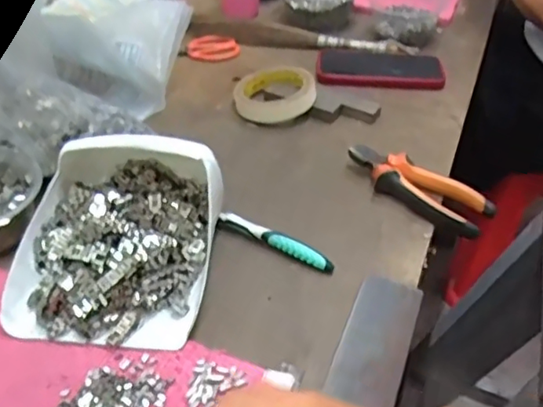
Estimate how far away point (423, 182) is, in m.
0.574
